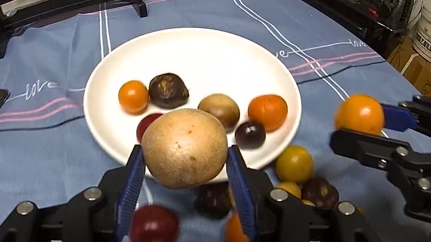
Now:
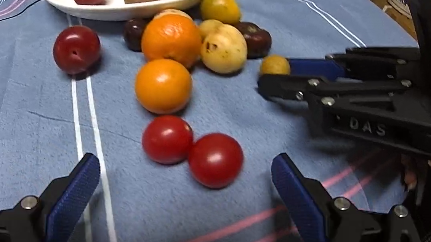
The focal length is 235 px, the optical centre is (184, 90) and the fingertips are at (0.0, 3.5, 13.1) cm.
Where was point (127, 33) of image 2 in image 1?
[204, 206]
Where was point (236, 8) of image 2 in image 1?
[309, 162]
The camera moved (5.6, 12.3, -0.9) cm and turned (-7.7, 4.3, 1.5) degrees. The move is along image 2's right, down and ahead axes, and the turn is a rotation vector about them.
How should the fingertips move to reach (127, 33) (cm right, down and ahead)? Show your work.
Same point in image 1: (204, 206)
Lens distortion: too large to triangulate
Depth by eye ≈ 19.7 cm
Right of the camera ≈ -5.0 cm
Down from the camera ≈ -5.0 cm
Offset = (right, down, depth) - fingertips = (-5.0, -5.0, 19.7) - (0.0, 3.5, 13.1) = (-5.0, -8.5, 6.6) cm
Would the fingertips close on that exact spot? no
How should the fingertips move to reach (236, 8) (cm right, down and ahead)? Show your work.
Same point in image 1: (309, 162)
Lens distortion: too large to triangulate
Depth by eye ≈ 21.7 cm
Right of the camera ≈ 5.0 cm
Down from the camera ≈ -8.1 cm
Offset = (right, down, depth) - fingertips = (5.0, -8.1, 21.7) - (0.0, 3.5, 13.1) = (5.0, -11.6, 8.6) cm
Would the fingertips close on that exact spot? no
